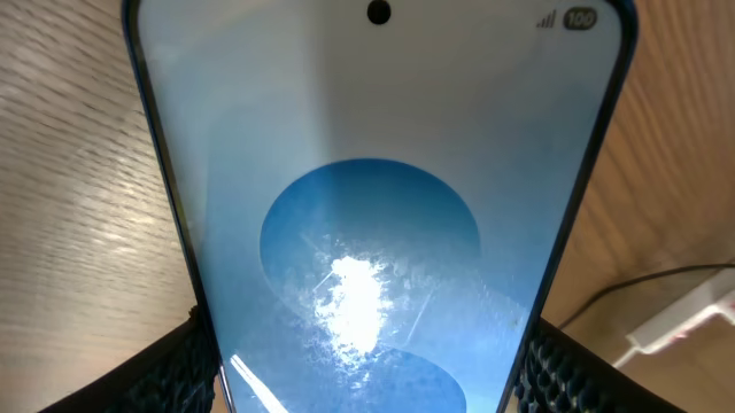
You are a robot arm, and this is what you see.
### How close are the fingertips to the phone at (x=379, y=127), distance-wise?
It's 5.7 centimeters.

